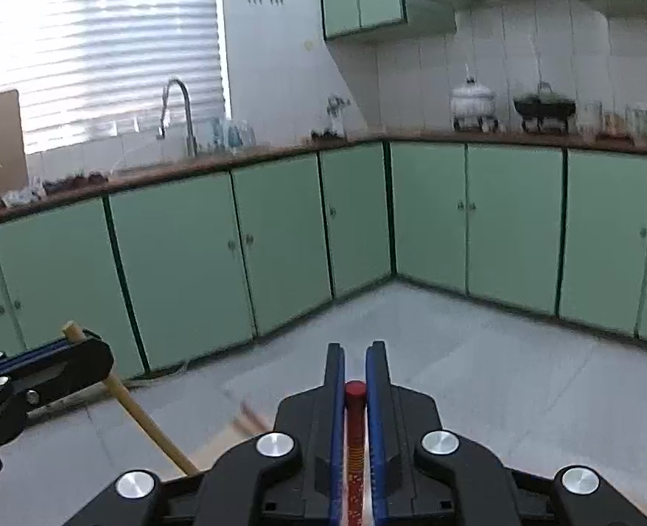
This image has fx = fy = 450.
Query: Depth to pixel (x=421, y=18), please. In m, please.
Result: About 1.984 m.
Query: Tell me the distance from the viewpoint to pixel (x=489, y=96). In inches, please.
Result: About 75.3 in.
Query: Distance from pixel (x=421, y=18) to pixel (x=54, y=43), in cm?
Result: About 174.5 cm.
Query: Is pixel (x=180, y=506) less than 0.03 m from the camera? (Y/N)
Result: N.
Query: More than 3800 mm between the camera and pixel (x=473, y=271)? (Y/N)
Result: N.
